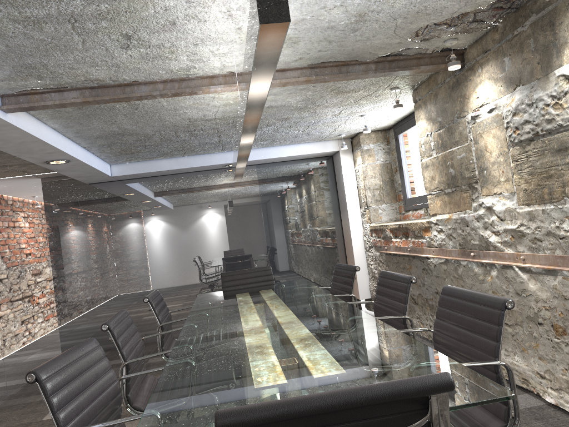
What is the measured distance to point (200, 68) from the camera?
113 inches

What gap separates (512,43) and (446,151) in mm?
1024

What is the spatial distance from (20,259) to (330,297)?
3603 mm

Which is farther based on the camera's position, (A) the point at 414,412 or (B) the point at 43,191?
(B) the point at 43,191

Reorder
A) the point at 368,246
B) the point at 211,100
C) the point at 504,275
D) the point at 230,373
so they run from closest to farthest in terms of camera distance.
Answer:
the point at 230,373 → the point at 504,275 → the point at 211,100 → the point at 368,246

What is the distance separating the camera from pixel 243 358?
5.95 ft

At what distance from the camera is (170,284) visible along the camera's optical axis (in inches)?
238

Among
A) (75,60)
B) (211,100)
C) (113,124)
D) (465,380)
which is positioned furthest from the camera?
(113,124)

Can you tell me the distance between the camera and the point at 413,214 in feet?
17.3

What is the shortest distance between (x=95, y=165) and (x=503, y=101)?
382cm

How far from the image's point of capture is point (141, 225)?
605 centimetres

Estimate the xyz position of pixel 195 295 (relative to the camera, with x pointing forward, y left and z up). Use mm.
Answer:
(6089, 1102, -1013)

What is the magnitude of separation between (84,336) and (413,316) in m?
3.85

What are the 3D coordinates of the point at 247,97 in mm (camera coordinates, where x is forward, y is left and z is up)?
(1703, 128, 400)

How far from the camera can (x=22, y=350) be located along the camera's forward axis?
482 centimetres

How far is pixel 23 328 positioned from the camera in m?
4.91

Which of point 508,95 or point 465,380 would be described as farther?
point 508,95

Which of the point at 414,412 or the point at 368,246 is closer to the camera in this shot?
the point at 414,412

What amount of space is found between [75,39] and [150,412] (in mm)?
1725

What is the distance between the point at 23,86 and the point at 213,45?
1.13 meters

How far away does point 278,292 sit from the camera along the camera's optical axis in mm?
3565

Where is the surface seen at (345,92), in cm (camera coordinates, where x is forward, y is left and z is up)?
(384, -48, 95)

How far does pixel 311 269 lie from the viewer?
20.5 feet
